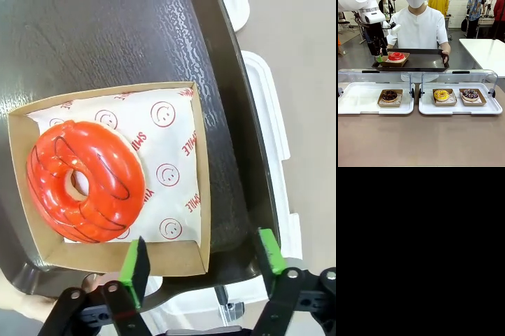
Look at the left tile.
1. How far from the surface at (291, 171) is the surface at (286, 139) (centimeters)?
6.7 cm
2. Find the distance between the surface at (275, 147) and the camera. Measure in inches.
14.6 in
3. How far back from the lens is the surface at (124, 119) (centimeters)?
14.9 cm
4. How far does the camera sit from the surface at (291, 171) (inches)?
15.6 in
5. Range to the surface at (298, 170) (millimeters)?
394 mm
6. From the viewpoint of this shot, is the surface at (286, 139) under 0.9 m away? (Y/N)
Y
